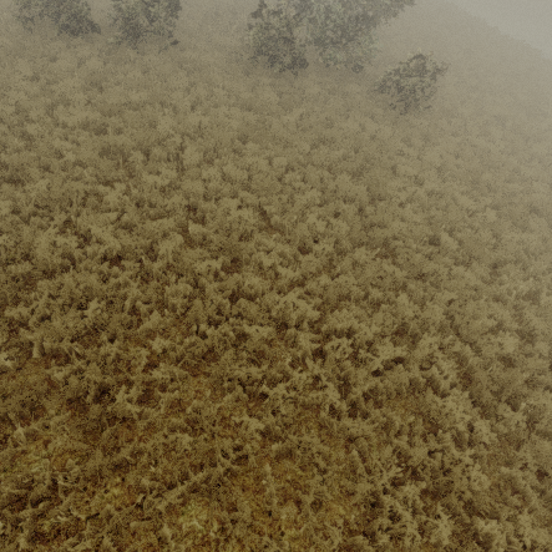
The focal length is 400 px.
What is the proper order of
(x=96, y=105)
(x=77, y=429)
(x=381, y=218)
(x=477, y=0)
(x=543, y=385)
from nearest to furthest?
(x=77, y=429)
(x=543, y=385)
(x=381, y=218)
(x=96, y=105)
(x=477, y=0)

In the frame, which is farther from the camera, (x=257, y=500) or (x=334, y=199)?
(x=334, y=199)

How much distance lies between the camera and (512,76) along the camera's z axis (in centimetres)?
2246

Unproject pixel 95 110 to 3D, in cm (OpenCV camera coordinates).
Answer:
(-557, -513, 1183)

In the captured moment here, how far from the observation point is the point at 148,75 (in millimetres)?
13966

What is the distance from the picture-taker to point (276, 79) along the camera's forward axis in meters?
15.8

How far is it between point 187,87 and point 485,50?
22642 mm

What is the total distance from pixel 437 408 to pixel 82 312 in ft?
21.2

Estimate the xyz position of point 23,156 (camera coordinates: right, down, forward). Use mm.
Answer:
(-6229, -2968, 9567)

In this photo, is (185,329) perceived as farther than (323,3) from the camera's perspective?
No

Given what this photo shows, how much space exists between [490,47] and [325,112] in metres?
19.4

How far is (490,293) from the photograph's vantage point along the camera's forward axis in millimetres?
9661

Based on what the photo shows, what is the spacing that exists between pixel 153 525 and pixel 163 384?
197 cm

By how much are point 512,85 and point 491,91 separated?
1.12 m

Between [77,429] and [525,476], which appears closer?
[77,429]

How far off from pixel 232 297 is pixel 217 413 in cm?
243

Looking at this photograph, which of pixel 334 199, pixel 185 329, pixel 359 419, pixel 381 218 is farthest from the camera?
pixel 334 199

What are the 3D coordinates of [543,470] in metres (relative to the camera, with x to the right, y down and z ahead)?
(4.58, 3.28, 7.20)

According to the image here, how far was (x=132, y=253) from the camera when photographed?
8363 mm

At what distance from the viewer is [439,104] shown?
18.0 m

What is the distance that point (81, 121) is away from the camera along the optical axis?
10.9 m

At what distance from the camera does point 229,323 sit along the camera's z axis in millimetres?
7783
